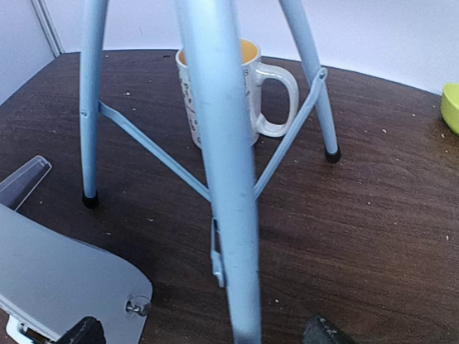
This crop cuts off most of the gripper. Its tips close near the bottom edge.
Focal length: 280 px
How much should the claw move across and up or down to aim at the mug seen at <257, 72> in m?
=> 0.055 right, then 0.083 up
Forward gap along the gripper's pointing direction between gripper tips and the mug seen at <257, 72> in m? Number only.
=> 0.215
